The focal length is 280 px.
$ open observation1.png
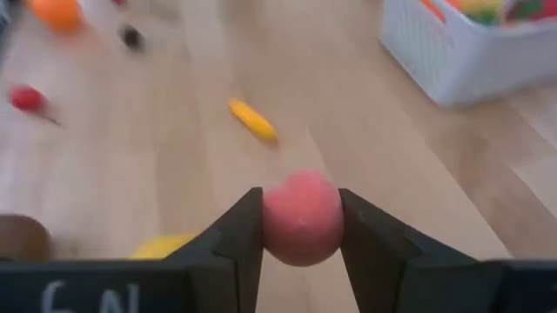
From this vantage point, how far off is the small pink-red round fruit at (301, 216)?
About 0.093 m.
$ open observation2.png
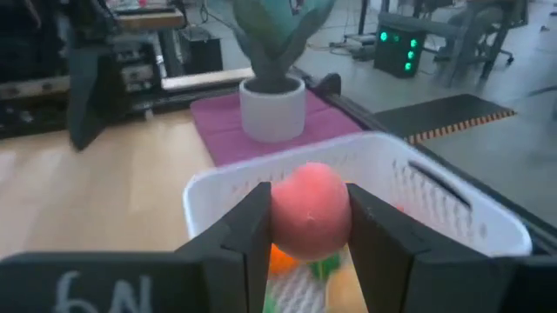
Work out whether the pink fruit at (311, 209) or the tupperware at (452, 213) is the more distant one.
It's the tupperware.
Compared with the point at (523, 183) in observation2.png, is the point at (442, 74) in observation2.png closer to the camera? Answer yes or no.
No
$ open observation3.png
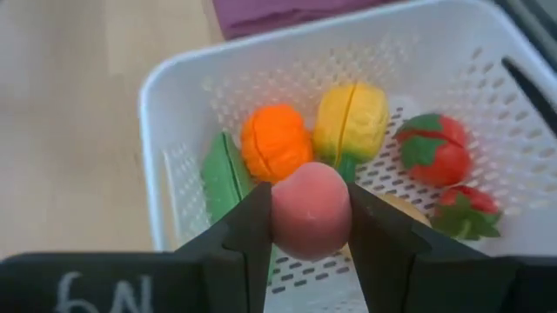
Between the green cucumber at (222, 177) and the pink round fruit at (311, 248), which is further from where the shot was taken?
The green cucumber is further.
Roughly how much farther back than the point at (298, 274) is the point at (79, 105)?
Approximately 0.055 m.
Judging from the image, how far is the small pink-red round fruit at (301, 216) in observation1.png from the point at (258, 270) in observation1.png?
It comes to 0.022 m.
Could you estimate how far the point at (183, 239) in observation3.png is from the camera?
Its depth is about 0.128 m.
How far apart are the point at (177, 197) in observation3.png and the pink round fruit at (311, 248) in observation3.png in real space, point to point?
~0.072 m
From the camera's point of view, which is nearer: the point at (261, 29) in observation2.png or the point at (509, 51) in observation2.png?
The point at (261, 29) in observation2.png is nearer the lens.
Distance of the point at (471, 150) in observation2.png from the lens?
1.975 m or so.
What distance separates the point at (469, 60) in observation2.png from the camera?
The point at (469, 60) in observation2.png sits about 2.964 m away.
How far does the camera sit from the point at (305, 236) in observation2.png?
It's 0.093 m away.
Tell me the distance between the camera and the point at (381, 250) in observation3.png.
Roughly 0.072 m.
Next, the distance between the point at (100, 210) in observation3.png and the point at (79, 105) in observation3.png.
That's roughly 0.099 m.
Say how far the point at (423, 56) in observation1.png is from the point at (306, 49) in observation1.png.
Straight line: 0.133 m.
